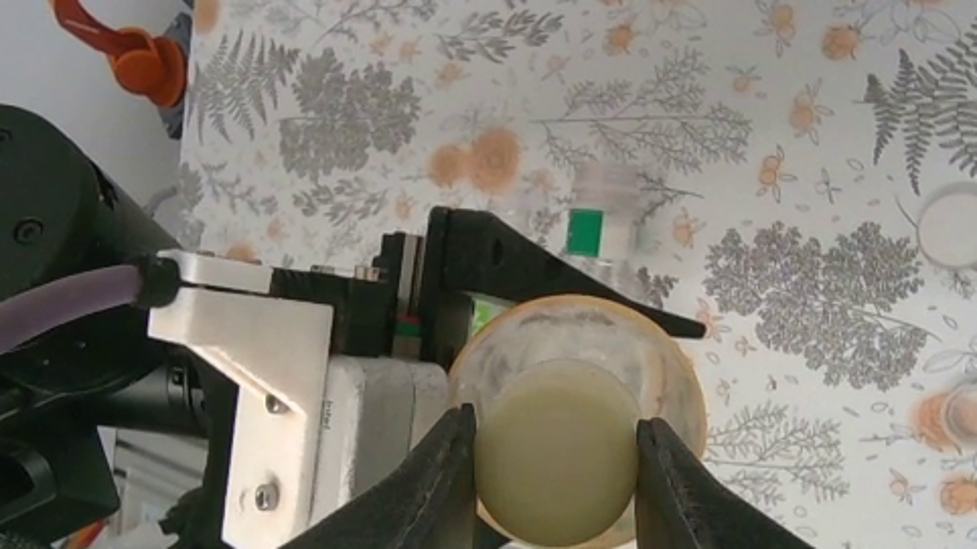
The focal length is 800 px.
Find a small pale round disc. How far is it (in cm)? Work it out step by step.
Position in the image: (959, 225)
Opposite edges: (960, 189), (960, 268)
Apparent size = 268 − 189 = 79 px
True size ≈ 4.1 cm
Depth = focal length × true size / apparent size = 800 × 4.1 / 79 = 41.5 cm
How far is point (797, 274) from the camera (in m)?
0.45
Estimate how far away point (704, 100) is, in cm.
48.0
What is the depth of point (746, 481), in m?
0.47
